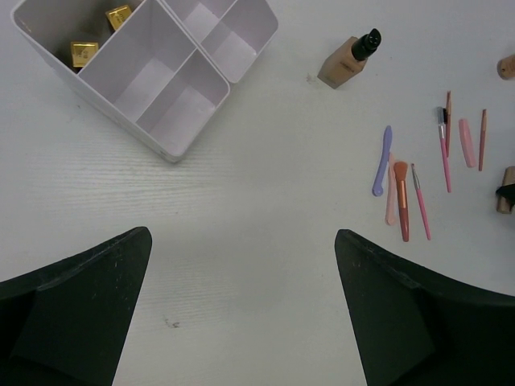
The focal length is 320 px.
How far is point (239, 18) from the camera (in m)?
0.353
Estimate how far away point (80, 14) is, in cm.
26.2
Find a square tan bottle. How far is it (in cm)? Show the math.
Position in the image: (346, 63)
Edges: (324, 82), (379, 32)
Size in pixels = sqrt((379 - 324)**2 + (82 - 32)**2) = 74 px
Physical size ~ 9.5 cm
Distance from the camera = focal length * physical size / size in pixels = 320 * 9.5 / 74 = 41.1 cm
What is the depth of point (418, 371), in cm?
7.7
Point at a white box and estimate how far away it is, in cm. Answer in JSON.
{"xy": [159, 75], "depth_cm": 36.2}
